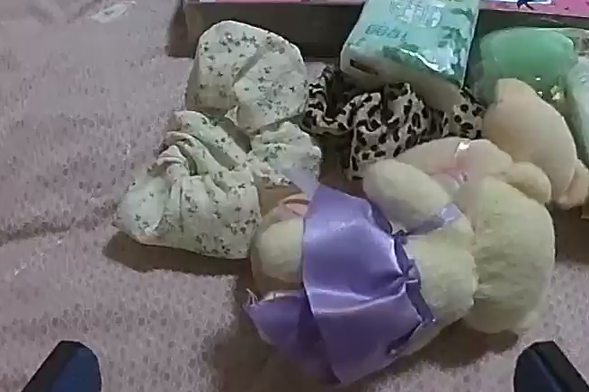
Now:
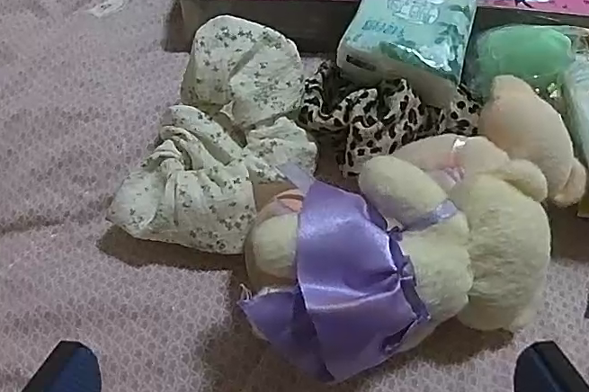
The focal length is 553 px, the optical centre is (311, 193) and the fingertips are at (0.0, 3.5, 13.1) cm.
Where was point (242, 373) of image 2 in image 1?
[248, 377]
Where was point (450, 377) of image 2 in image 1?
[455, 379]
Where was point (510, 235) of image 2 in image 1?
[513, 237]
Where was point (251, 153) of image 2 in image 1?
[255, 158]
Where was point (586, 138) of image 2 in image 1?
out of view
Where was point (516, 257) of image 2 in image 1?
[520, 260]
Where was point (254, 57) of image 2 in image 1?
[257, 63]
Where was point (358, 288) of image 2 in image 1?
[363, 291]
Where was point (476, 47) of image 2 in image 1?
[479, 50]
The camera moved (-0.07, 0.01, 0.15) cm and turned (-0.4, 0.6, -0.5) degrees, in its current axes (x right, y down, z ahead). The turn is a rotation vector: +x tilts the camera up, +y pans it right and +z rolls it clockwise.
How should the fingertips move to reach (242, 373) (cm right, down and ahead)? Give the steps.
Match in image 1: (248, 377)
Lens distortion: small
With the camera's turn undone = (248, 377) rotated by (0.4, -0.6, 0.5) degrees = (241, 372)
Disparity in x = 241 − 242 = -1 px, too small to triangulate
Estimated depth ≈ 19.4 cm
Right of the camera ≈ -2.5 cm
Down from the camera ≈ 6.6 cm
From the fingertips = (right, down, depth) − fingertips = (-2.5, 6.6, 19.4) − (0.0, 3.5, 13.1) = (-2.5, 3.1, 6.3) cm
Between the fingers? no
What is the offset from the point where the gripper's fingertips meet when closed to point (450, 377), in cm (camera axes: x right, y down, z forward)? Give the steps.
Match in image 1: (455, 379)
Lens distortion: too large to triangulate
Estimated depth ≈ 19.2 cm
Right of the camera ≈ 5.1 cm
Down from the camera ≈ 6.8 cm
From the fingertips = (right, down, depth) − fingertips = (5.1, 6.8, 19.2) − (0.0, 3.5, 13.1) = (5.1, 3.3, 6.1) cm
Between the fingers? no
